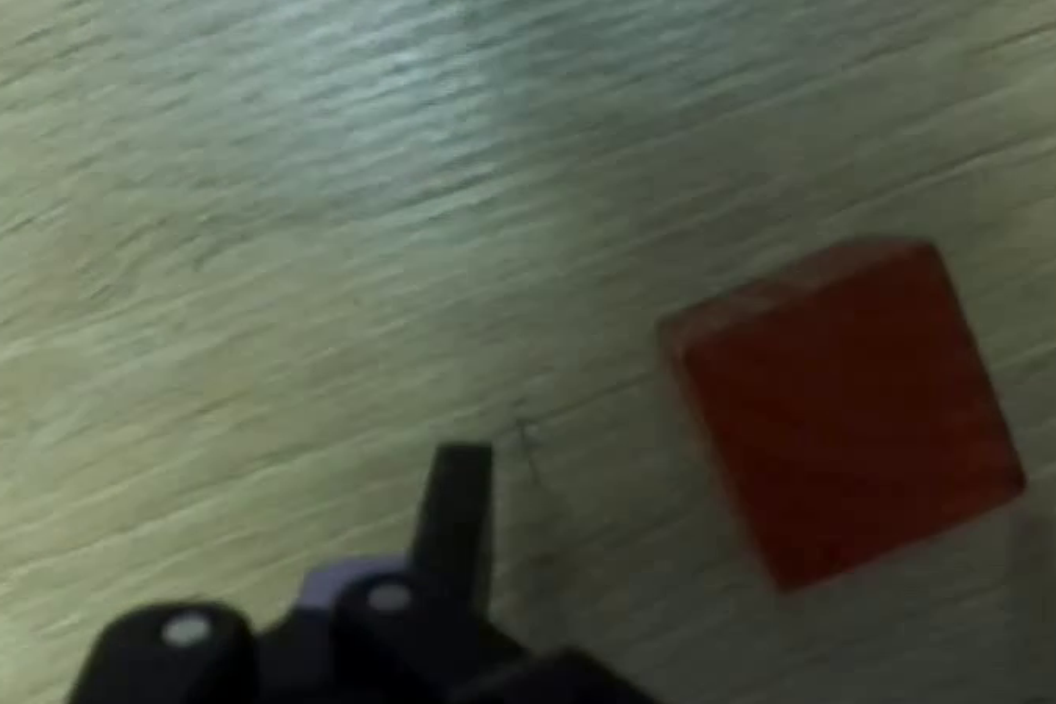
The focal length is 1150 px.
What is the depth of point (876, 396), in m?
0.17
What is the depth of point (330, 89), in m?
0.19
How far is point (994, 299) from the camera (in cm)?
19.5
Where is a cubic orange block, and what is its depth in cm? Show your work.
Location: (828, 363)
Edge pixels: (788, 269), (906, 545)
Apparent size = sqrt((906 - 788)^2 + (545 - 269)^2) = 300 px
True size: about 4.6 cm
Depth = focal length * true size / apparent size = 1150 * 4.6 / 300 = 17.6 cm
